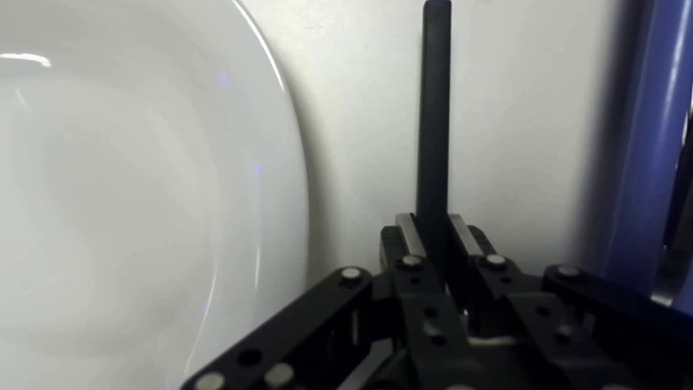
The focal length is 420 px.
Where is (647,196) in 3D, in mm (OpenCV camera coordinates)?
(89, 0, 125)

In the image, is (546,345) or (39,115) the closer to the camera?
(546,345)

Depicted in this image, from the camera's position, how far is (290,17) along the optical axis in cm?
16.8

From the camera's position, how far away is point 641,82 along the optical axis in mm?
127

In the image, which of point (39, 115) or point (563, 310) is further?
point (39, 115)

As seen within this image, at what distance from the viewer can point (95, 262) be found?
18.0 centimetres

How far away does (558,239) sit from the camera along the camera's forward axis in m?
0.17

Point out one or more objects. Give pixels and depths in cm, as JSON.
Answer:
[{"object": "tray", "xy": [651, 157], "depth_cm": 12.4}, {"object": "utensil", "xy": [435, 108], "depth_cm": 16.2}]

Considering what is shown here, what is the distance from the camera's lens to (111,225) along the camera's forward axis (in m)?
0.18

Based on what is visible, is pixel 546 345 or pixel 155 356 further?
pixel 155 356

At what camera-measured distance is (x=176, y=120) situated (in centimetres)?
16.5

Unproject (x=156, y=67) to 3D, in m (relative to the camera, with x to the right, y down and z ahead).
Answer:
(-0.070, -0.047, 0.156)

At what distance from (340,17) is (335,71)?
0.068 ft

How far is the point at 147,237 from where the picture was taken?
0.583ft

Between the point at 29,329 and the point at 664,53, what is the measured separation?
25.7 centimetres

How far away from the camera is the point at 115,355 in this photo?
0.595 ft

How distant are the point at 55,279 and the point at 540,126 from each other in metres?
0.21

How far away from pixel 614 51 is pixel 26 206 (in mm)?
247
